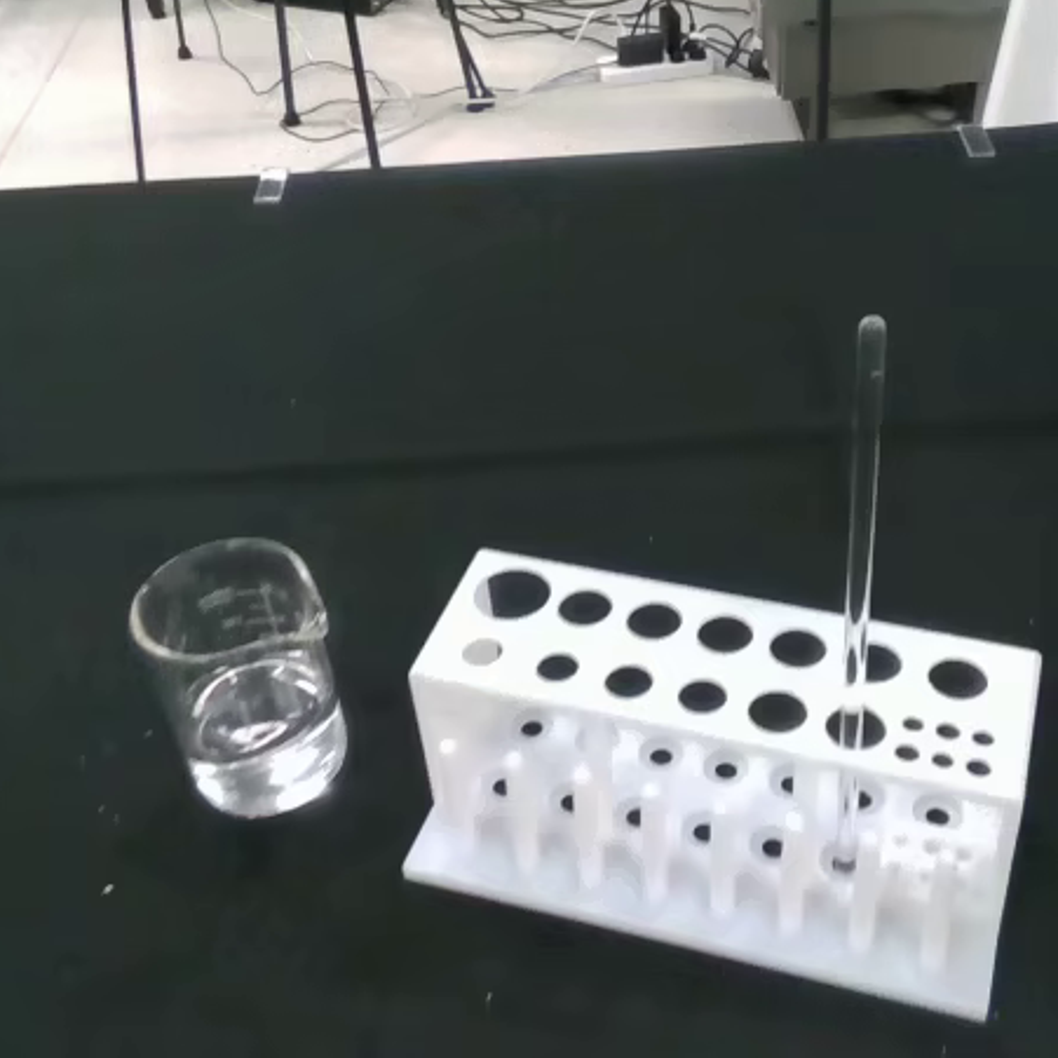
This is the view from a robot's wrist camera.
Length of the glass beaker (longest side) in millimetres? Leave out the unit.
116
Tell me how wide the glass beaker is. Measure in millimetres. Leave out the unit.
62
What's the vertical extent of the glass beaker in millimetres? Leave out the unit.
93
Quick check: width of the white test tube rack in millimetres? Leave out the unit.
133
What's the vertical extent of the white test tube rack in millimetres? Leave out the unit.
90
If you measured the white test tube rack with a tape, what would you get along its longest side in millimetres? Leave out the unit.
226
